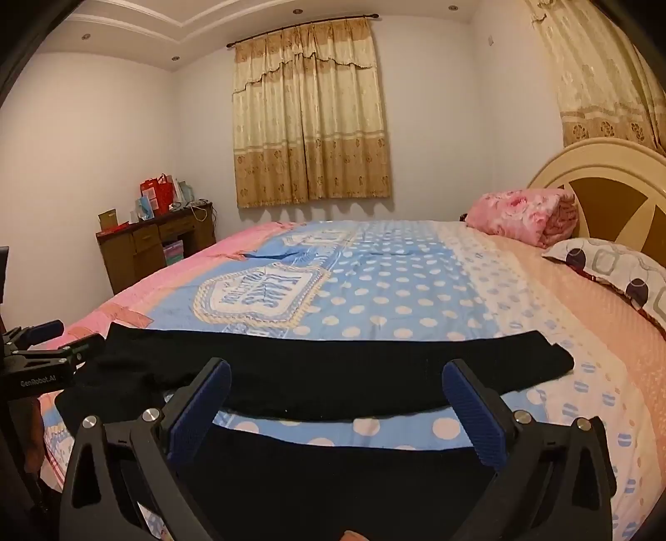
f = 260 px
Compare the depth of the surface at (189, 164) and the surface at (310, 482); which is closer to the camera? I'd say the surface at (310, 482).
What distance separates the surface at (316, 152) from the surface at (428, 438), in cm? Roughly 225 centimetres in a straight line.
Determine the distance from the surface at (329, 396) to the surface at (310, 482). (Unit: cm) Estimated: 12 centimetres.
what is distance of the surface at (428, 438) to the camera
(Unit: cm) Around 22 centimetres.
Distance from camera: which is greater, the surface at (330, 246) or the surface at (316, 152)? That's the surface at (316, 152).
